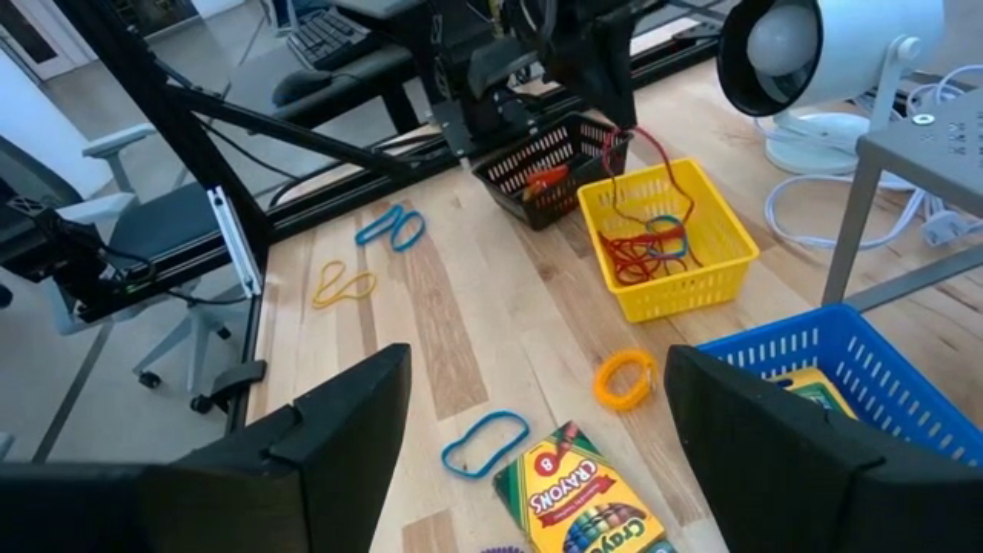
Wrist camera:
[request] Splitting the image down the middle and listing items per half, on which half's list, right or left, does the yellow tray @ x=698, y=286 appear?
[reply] right
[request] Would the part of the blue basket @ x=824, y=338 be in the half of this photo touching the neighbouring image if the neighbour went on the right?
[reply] yes
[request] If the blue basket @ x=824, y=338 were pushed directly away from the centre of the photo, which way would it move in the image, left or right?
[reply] right
